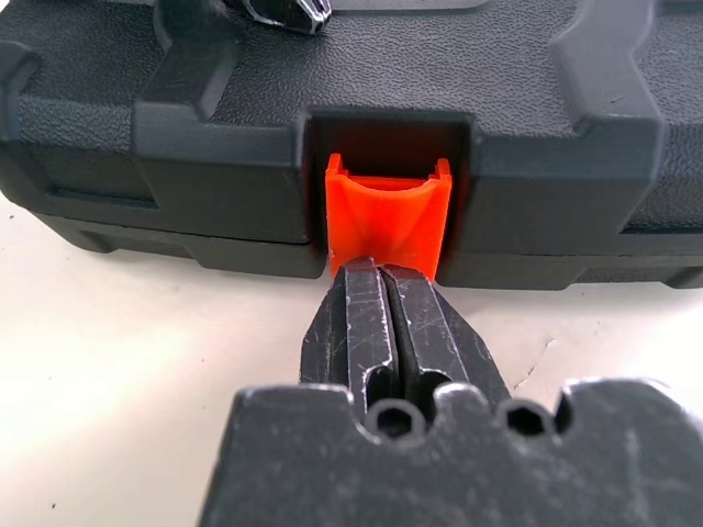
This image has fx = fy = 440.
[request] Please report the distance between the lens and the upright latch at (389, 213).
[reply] About 95 millimetres.
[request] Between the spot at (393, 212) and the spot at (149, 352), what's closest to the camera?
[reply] Looks like the spot at (393, 212).
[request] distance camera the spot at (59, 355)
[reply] Somewhere near 135 millimetres.
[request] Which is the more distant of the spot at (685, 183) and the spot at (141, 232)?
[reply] I think the spot at (141, 232).
